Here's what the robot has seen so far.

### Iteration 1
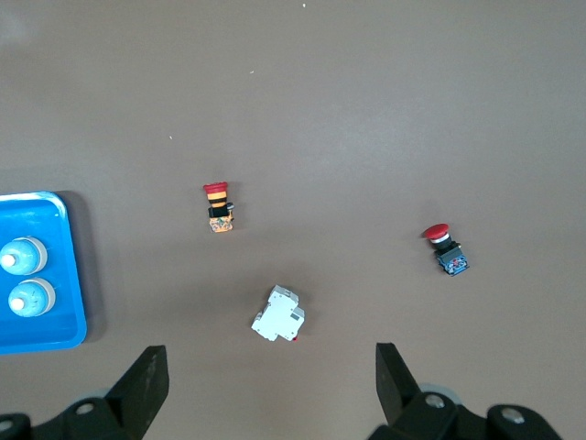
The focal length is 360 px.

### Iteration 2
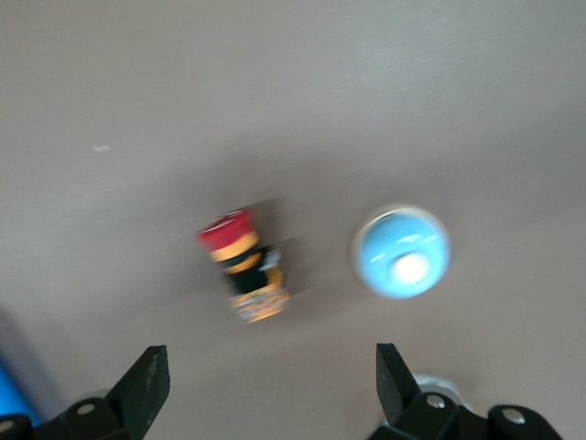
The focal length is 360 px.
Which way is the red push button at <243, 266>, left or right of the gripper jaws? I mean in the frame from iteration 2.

Left

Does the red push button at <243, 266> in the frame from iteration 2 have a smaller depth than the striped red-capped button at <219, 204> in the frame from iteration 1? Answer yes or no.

Yes

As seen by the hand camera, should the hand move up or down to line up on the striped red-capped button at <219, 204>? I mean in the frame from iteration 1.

Up

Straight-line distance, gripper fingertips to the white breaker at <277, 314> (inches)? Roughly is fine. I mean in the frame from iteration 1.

~16 inches

